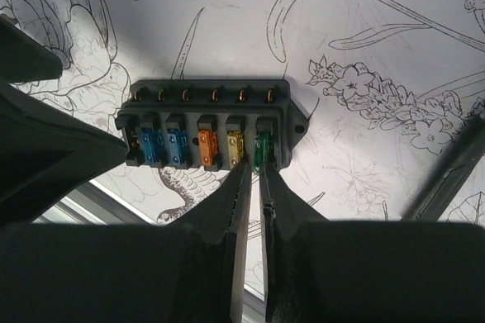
the fuse box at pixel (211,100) along-axis offset from the gripper tips (mm) ... 42
the slanted grey bar vs the green fuse closer to fingers ... green fuse
the fuse box side relative to gripper (left/right) ... left
